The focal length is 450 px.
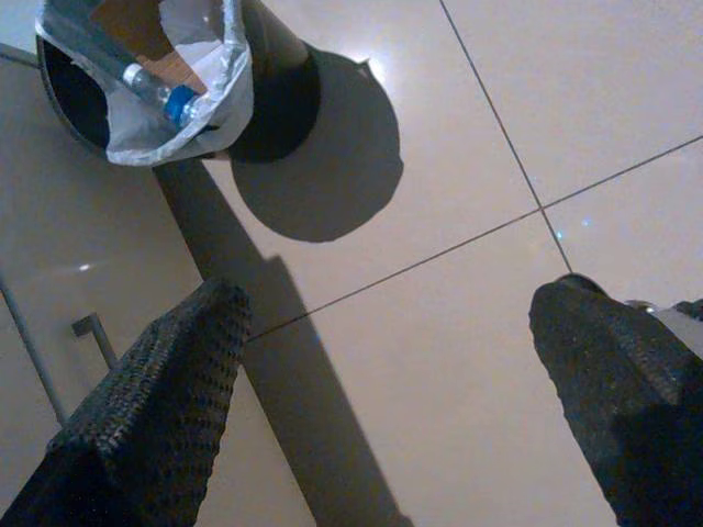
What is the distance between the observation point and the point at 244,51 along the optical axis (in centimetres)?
41.3

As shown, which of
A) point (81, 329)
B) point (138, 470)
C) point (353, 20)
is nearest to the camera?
point (138, 470)

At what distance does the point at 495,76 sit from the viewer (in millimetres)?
610

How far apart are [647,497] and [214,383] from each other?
7.1 cm

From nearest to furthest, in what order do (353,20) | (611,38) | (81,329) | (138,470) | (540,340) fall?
(138,470) → (540,340) → (81,329) → (611,38) → (353,20)

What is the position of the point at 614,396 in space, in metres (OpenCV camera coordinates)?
(0.041, 0.021, 0.070)

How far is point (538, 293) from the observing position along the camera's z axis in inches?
3.85

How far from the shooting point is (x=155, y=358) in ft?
0.221

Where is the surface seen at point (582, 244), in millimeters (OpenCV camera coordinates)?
(312, -25, 606)

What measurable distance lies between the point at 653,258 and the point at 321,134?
49.3 centimetres

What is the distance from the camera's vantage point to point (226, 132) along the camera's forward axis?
467 millimetres

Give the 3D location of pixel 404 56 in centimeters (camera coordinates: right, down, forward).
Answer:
(7.4, -29.8, 64.2)

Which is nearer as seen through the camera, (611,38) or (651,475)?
(651,475)

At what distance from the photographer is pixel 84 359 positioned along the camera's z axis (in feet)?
1.444

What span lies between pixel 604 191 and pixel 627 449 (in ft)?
2.001

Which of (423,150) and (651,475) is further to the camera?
(423,150)

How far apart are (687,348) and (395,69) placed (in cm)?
65.2

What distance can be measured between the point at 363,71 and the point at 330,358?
45.2cm

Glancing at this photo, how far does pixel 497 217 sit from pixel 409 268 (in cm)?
14.7

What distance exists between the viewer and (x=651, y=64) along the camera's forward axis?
555mm

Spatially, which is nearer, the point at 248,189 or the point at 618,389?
the point at 618,389

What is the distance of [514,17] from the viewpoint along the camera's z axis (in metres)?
0.594

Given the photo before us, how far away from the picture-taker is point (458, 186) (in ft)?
2.107
